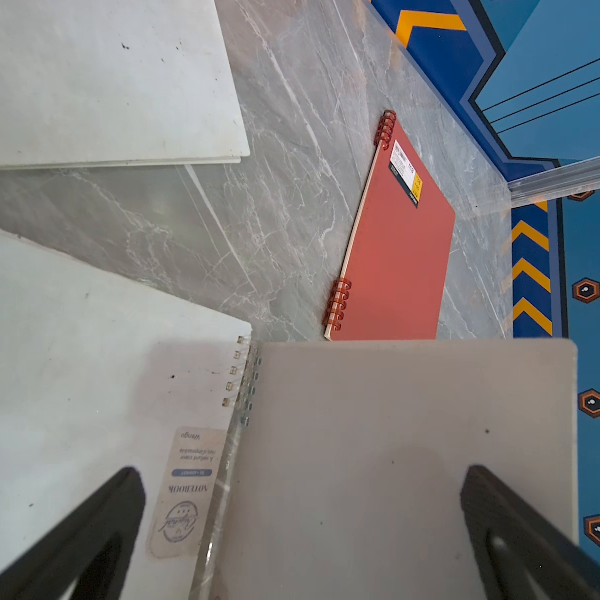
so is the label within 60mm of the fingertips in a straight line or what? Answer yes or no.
No
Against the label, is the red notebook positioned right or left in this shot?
Right
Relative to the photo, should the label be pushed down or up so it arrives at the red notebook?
Up
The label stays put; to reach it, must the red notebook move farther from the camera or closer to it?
Closer
